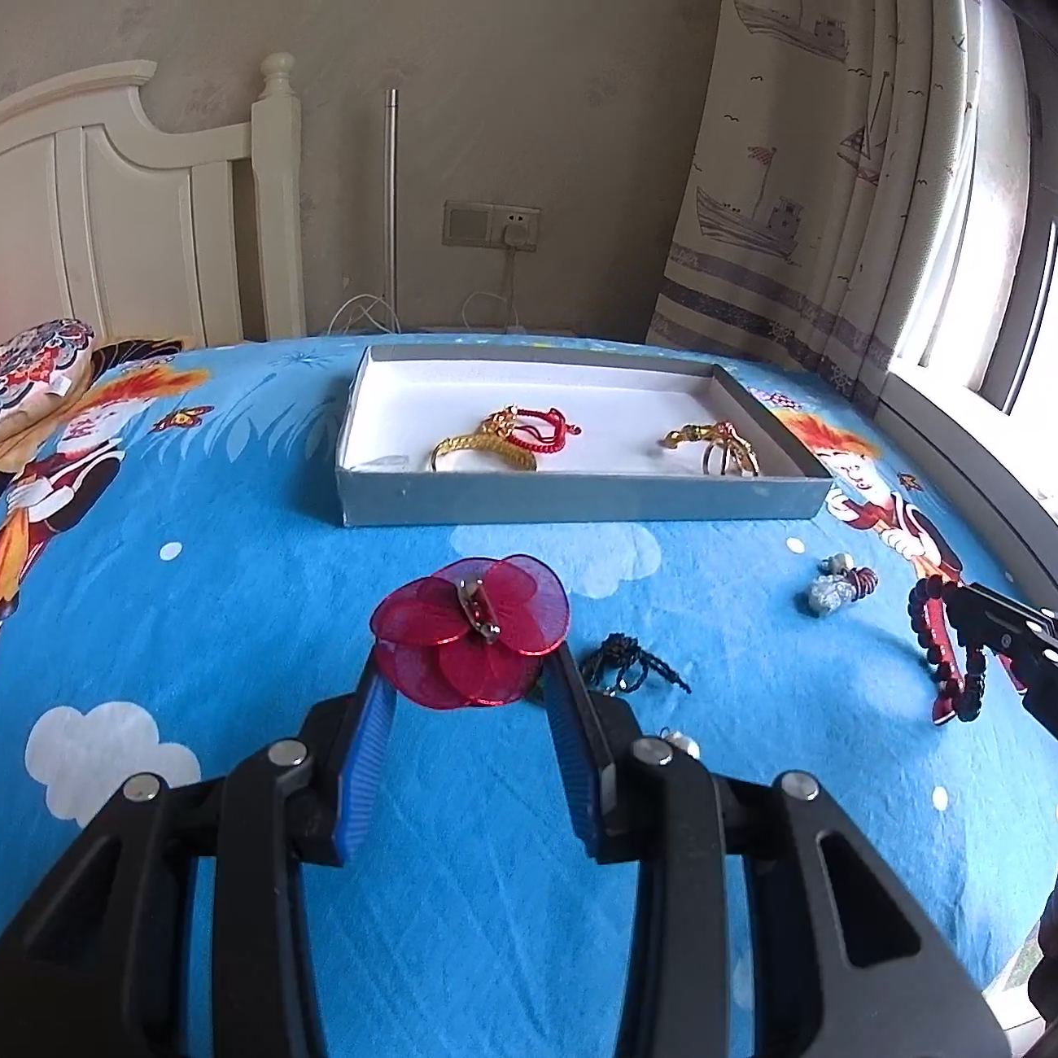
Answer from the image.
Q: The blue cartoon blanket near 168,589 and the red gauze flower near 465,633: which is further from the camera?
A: the blue cartoon blanket
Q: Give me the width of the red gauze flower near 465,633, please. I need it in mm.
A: 44 millimetres
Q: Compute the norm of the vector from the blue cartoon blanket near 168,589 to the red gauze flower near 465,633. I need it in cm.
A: 16.9 centimetres
